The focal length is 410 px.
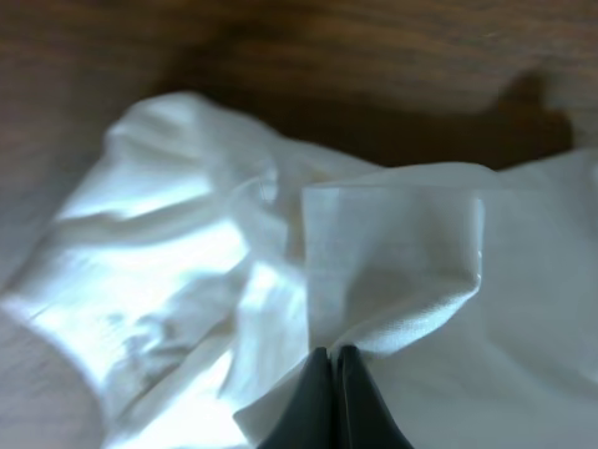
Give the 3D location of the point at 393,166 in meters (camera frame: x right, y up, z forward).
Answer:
(0.033, 0.020, 0.139)

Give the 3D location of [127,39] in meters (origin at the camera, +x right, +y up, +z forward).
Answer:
(-0.047, 0.051, 0.116)

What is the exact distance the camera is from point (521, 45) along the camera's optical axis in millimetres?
120

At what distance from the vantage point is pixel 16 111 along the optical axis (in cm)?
12.5

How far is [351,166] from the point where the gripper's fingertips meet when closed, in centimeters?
6.7

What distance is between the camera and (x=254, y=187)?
0.435ft

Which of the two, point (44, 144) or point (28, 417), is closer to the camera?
point (44, 144)

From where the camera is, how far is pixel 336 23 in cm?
11.6

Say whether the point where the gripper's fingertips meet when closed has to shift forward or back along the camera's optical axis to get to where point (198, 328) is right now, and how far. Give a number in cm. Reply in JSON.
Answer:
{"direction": "forward", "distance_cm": 6.1}

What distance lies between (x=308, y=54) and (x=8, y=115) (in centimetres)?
8.9

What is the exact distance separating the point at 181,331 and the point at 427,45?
13.1 centimetres

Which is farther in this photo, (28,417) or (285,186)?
(28,417)

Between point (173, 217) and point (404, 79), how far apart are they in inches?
3.39

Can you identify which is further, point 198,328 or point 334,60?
point 198,328

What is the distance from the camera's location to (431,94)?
0.416ft

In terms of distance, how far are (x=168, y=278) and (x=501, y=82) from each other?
13.1cm

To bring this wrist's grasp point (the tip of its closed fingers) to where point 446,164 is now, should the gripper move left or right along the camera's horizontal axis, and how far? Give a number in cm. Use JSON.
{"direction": "right", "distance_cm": 4.3}

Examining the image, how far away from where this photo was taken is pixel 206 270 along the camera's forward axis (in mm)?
145

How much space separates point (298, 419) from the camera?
0.063 m

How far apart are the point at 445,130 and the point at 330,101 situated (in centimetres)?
4.1

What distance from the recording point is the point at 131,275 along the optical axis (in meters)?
0.144

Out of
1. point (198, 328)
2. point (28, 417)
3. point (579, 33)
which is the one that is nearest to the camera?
point (579, 33)

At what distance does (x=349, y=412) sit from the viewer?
0.064m

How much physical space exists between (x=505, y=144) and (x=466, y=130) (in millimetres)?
17

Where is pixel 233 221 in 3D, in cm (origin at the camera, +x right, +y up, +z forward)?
(-2.1, 0.1, 13.6)

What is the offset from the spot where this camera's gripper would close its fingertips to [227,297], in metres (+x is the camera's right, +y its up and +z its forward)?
(-0.035, 0.008, 0.055)

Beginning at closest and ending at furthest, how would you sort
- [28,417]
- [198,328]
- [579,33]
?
1. [579,33]
2. [198,328]
3. [28,417]
